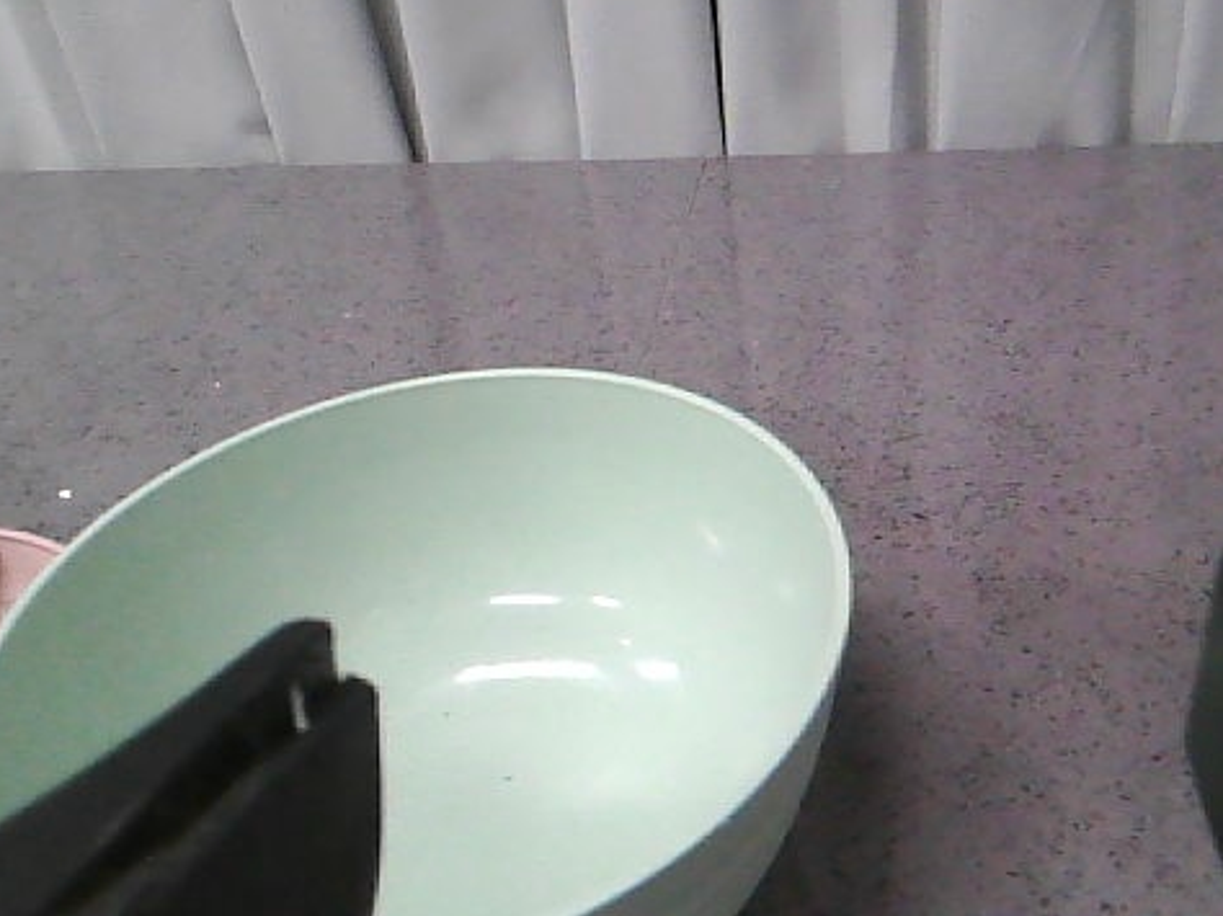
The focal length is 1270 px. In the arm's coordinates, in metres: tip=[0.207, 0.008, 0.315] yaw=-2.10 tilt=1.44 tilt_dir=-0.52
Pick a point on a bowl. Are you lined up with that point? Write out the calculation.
Bowl: pixel (584, 576)
Where the gripper would land if lowered straight down: below the image
Gap right in the image ≈ -0.072 m
Gap up in the image ≈ 0.228 m
Image right, in the arm's axes = (cos(yaw), sin(yaw)) = (cos(-2.10), sin(-2.10)) = (-0.505, -0.863)
Image up, in the arm's axes = (-sin(yaw), cos(yaw)) = (0.863, -0.505)
Move = gap right × image right + gap up × image up = -0.072 × (-0.505, -0.863) + 0.228 × (0.863, -0.505) = (0.233, -0.053) m
Goal = tip + move = (0.207, 0.008) + (0.233, -0.053) = (0.440, -0.045) m
Distance to move = √(0.233² + (-0.053)²) = 0.239 m
Lined up (within 0.02 m)? 0.239 ≥ 0.02, so no
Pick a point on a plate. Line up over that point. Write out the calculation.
Plate: pixel (21, 556)
Where the gripper would land if lowered straight down: below the image
Gap right in the image ≈ -0.269 m
Gap up in the image ≈ 0.264 m
Image right, in the arm's axes = (cos(yaw), sin(yaw)) = (cos(-2.10), sin(-2.10)) = (-0.505, -0.863)
Image up, in the arm's axes = (-sin(yaw), cos(yaw)) = (0.863, -0.505)
Move = gap right × image right + gap up × image up = -0.269 × (-0.505, -0.863) + 0.264 × (0.863, -0.505) = (0.364, 0.099) m
Goal = tip + move = (0.207, 0.008) + (0.364, 0.099) = (0.571, 0.107) m
Distance to move = √(0.364² + 0.099²) = 0.377 m
Already lined up (within 0.02 m)? 0.377 ≥ 0.02, so no
